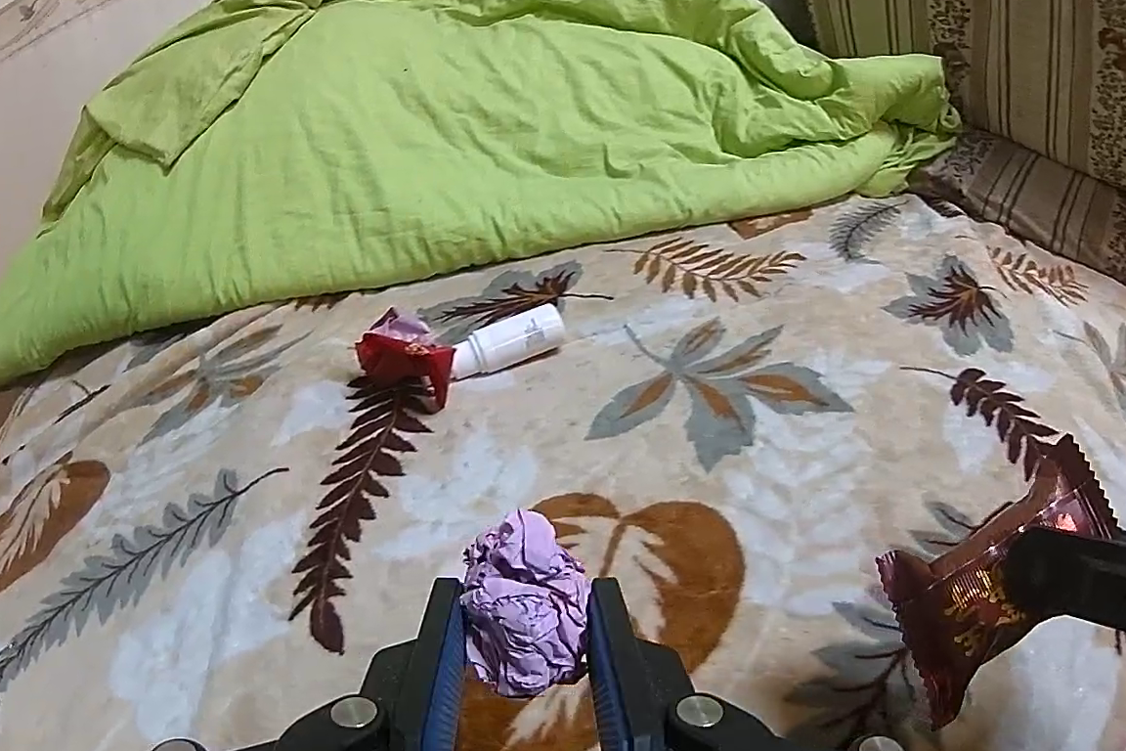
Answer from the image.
Query: How far is the red wrapper at pixel (397,348) located from the purple wrapper at pixel (528,595)?
Result: 25.7 cm
Query: Tell me how long the purple wrapper at pixel (528,595) is, end to end.
Result: 3.6 cm
Query: Looking at the picture, what's the actual width of the purple wrapper at pixel (528,595)?
Result: 2.3 cm
Query: Tell me how far into the scene the purple wrapper at pixel (528,595) sits, measured from the camera.
Result: 10.6 cm
Query: Compute the depth of the leaf-print blanket at pixel (196,529) in camera coordinates.
Result: 29.5 cm
